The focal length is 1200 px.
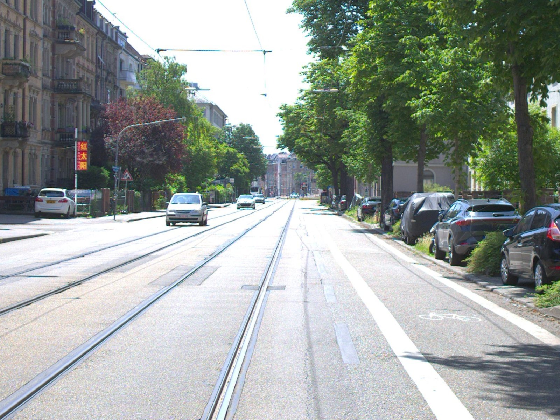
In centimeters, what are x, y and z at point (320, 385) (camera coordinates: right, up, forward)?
(31, -137, 942)

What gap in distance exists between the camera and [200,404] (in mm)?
8484

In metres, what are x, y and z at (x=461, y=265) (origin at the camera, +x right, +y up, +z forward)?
(4.19, -1.26, 27.58)

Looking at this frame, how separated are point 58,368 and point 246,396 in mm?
1983

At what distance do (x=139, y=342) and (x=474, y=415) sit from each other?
4.53 meters

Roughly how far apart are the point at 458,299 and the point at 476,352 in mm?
6395

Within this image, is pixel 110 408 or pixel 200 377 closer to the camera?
pixel 110 408

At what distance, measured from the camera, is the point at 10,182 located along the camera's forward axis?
70927mm

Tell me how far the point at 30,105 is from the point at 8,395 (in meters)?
69.0

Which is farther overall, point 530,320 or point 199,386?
point 530,320

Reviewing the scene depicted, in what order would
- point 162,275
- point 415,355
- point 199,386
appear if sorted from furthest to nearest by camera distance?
point 162,275
point 415,355
point 199,386

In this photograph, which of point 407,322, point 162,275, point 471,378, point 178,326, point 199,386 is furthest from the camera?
point 162,275

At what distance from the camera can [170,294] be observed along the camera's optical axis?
58.0ft

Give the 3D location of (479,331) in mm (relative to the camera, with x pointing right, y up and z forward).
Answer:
(2283, -1380, 13691)

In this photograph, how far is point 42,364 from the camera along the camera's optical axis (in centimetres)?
1030

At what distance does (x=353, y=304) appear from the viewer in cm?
1619

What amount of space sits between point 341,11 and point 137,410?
45.5 meters

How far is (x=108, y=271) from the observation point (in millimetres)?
22001

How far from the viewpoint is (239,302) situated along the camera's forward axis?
16122 millimetres

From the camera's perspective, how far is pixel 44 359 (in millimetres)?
10608

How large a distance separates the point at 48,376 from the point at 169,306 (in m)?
5.81

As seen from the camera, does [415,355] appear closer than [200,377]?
No

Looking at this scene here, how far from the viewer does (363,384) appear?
9469 mm
